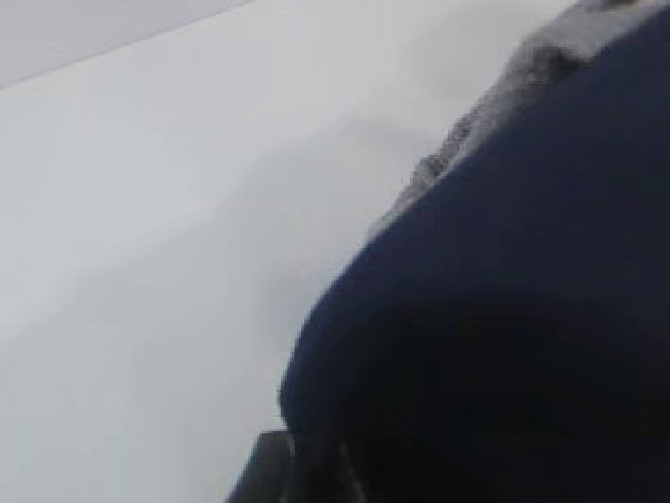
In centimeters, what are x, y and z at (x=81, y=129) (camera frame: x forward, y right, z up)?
(45.7, -13.5, 6.5)

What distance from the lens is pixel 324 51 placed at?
1.622 feet

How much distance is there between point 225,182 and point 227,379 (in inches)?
4.55

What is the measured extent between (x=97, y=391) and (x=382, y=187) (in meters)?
0.166

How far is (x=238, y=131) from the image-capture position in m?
0.452

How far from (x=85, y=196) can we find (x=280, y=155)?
0.099 meters

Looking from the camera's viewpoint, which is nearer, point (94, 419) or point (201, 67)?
point (94, 419)

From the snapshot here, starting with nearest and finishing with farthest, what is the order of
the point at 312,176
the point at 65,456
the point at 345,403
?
the point at 345,403 → the point at 65,456 → the point at 312,176

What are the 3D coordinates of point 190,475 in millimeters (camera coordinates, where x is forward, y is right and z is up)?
(325, -55, -85)

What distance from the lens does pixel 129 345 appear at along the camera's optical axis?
0.364m

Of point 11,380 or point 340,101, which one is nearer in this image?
point 11,380

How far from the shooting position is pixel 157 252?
1.307 ft

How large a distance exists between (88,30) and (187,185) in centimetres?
12.8

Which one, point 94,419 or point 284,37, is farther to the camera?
point 284,37

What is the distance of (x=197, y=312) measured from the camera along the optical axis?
37.5cm

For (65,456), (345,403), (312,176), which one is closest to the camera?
(345,403)

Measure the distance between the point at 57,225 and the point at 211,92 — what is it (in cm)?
11.8

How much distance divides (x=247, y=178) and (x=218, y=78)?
0.084m

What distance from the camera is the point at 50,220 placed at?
414mm

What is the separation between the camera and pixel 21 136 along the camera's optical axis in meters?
0.455

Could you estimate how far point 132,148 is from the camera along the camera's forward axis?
445mm

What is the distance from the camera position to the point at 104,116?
463mm

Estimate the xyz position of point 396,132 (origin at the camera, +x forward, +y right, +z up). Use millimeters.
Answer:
(447, 32, 61)
